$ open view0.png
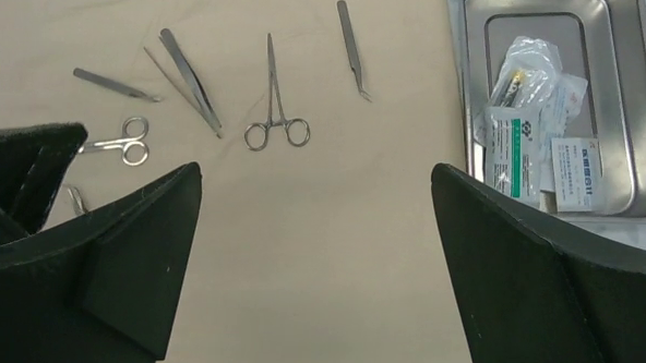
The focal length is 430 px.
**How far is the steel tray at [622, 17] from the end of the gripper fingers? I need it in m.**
0.396 m

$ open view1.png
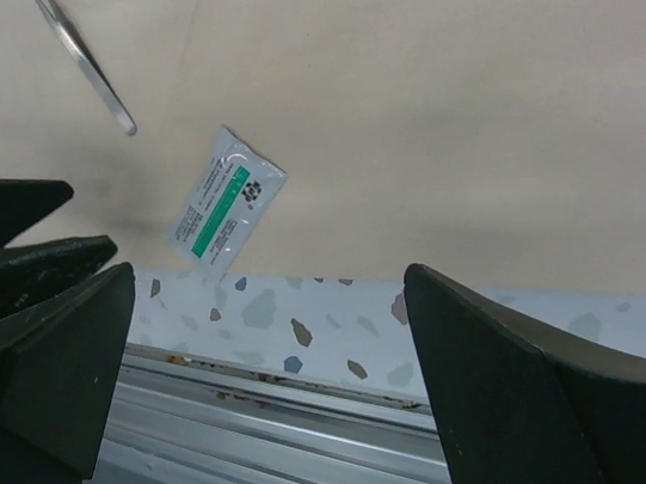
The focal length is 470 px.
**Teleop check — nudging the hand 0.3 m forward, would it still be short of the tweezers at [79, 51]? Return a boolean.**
False

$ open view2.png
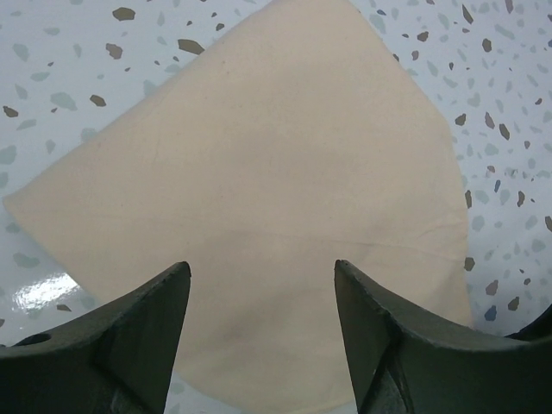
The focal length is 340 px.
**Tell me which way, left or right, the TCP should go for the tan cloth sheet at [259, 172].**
Left

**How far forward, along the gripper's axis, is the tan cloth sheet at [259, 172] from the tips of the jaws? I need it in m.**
0.142 m

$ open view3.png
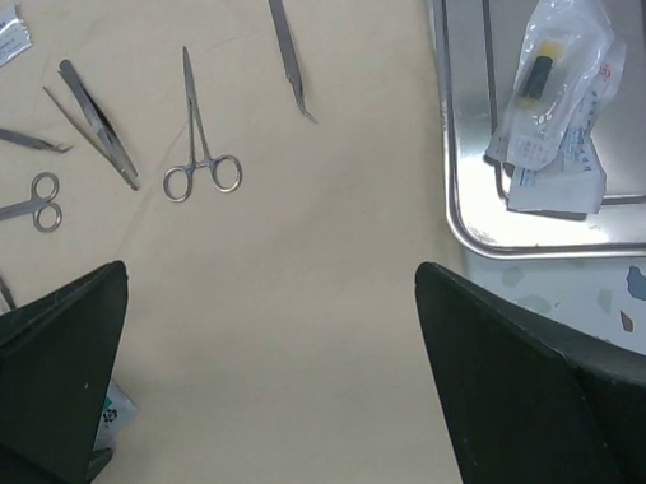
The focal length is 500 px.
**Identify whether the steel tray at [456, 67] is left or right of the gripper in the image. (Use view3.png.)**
Right

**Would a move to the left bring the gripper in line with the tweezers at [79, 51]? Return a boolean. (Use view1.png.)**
True

